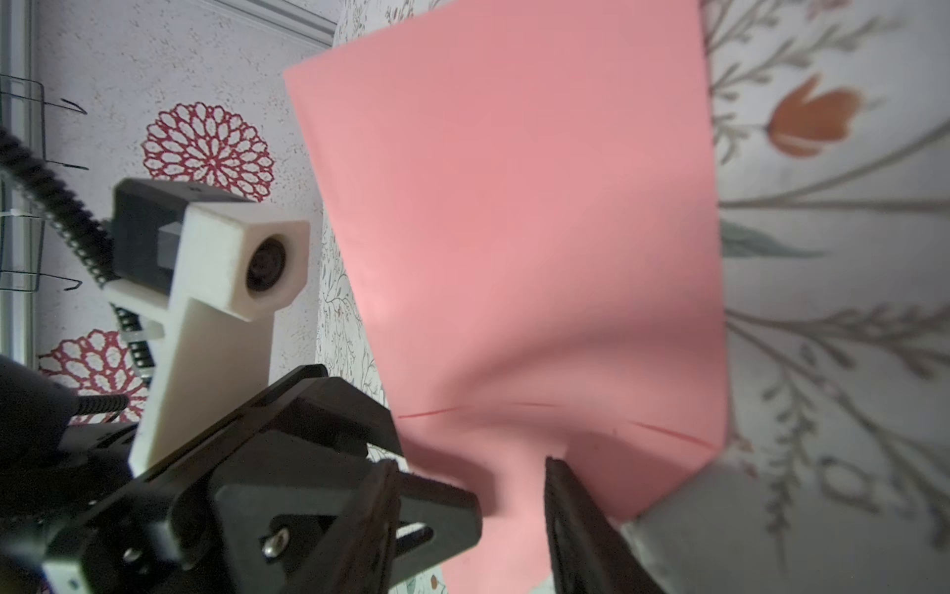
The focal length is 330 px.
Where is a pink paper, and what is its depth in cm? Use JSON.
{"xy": [506, 126], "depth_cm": 8.0}
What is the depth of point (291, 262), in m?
0.12
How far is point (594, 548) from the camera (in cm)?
6.3
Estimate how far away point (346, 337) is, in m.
0.36
